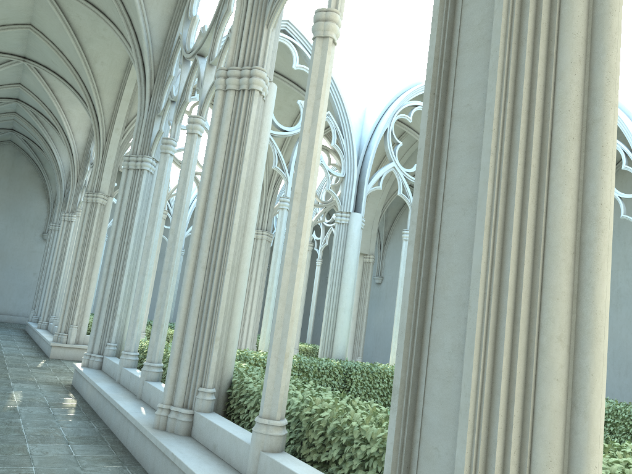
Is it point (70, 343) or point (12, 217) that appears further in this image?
point (12, 217)

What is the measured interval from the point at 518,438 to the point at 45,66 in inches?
641

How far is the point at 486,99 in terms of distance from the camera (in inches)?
95.0

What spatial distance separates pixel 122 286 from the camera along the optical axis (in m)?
9.25

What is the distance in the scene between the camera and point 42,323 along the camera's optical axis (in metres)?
17.0

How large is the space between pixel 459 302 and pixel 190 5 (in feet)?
27.9

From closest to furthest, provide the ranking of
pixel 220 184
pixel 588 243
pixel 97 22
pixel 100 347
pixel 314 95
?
pixel 588 243, pixel 314 95, pixel 220 184, pixel 100 347, pixel 97 22

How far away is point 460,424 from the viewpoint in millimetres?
2082

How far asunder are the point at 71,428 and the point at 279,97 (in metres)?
10.6

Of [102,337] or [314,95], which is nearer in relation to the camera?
[314,95]

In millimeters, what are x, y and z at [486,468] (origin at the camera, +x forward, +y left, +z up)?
(2032, -631, -860)

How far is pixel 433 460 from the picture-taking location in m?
2.27

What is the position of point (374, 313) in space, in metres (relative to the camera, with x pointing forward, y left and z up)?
(23.84, -2.54, -3.32)

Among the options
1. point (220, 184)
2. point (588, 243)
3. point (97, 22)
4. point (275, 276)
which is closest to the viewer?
point (588, 243)

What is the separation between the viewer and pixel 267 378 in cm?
403

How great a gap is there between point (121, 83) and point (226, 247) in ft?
32.2

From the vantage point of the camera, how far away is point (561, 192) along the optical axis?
2145 millimetres

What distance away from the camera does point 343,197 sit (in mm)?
12001

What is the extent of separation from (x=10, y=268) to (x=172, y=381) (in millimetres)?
21953

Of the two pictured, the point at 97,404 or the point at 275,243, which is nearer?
the point at 97,404

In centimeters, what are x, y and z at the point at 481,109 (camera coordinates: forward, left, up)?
(244, -73, 57)

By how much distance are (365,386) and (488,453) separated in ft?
29.3

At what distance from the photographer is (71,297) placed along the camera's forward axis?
13.2 m
